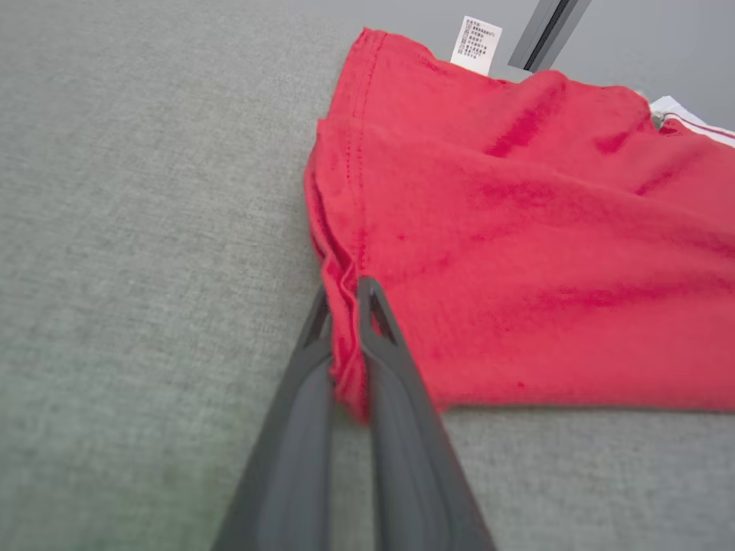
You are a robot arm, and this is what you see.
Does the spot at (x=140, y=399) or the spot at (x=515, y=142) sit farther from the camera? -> the spot at (x=515, y=142)
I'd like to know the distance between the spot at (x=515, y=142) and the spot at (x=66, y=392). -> roughly 0.206 m
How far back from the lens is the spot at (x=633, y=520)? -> roughly 0.101 m
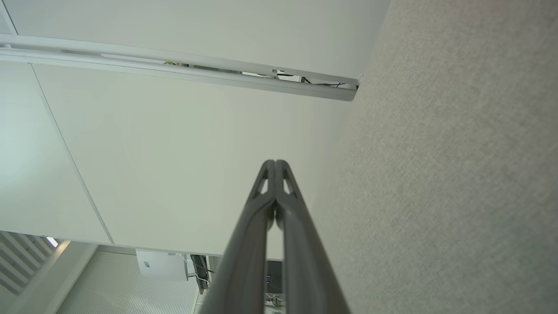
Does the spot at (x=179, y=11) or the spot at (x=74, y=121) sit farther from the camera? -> the spot at (x=74, y=121)
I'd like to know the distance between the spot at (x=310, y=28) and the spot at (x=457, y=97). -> roughly 0.513 m
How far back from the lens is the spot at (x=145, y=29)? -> roughly 0.587 m
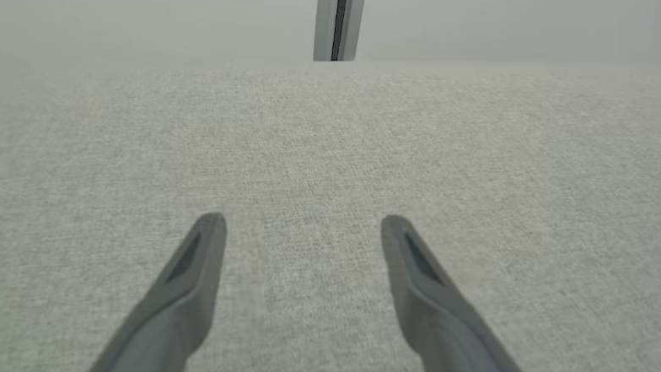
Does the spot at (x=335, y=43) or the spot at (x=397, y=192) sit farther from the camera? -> the spot at (x=335, y=43)
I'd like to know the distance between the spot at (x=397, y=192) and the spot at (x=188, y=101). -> roughly 0.146 m
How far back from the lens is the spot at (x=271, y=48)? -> roughly 0.613 m
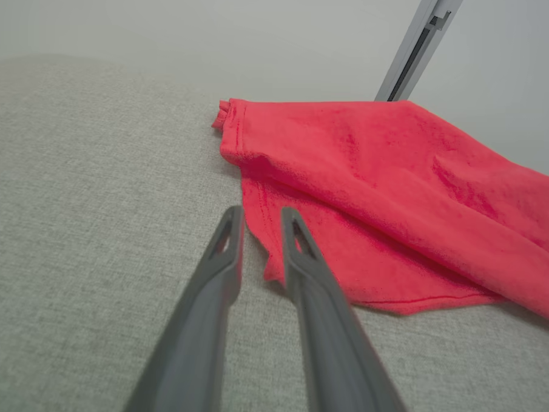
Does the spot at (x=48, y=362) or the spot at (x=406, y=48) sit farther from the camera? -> the spot at (x=406, y=48)
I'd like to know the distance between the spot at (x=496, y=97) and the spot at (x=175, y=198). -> roughly 0.753 m
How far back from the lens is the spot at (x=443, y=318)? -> roughly 0.176 m
